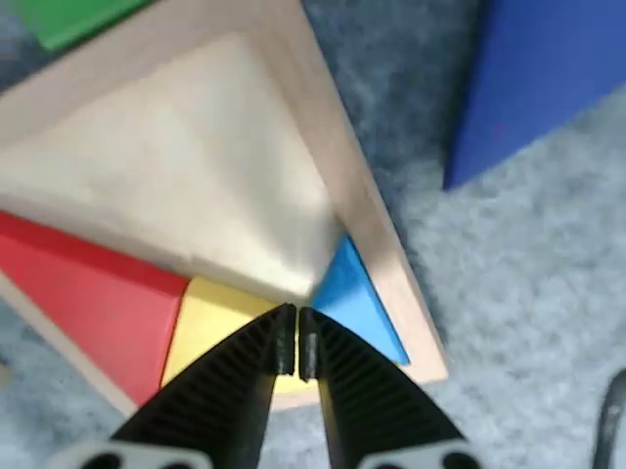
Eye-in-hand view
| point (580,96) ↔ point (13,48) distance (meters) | 0.126 |
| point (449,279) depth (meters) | 0.126 |
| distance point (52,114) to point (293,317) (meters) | 0.076 |
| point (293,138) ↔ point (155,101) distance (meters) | 0.034 |
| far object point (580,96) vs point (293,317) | point (293,317) |
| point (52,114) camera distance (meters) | 0.104 |
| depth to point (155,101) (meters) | 0.104 |
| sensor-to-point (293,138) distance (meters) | 0.106 |
